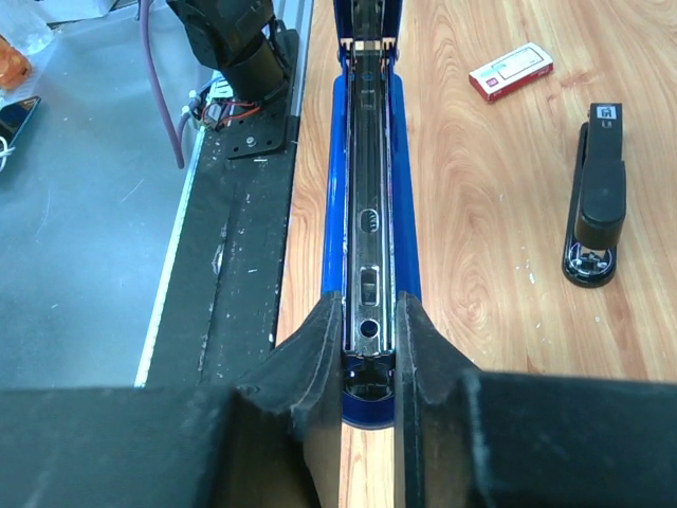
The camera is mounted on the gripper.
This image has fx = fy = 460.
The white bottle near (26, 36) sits 755 mm from the camera.
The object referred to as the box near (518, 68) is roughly 74 mm long.
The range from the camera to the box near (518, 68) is 435 mm.
